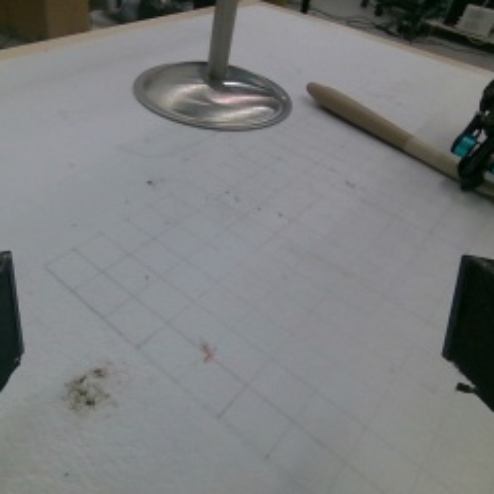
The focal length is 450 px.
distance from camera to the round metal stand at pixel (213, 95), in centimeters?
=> I'd estimate 40.5 cm.
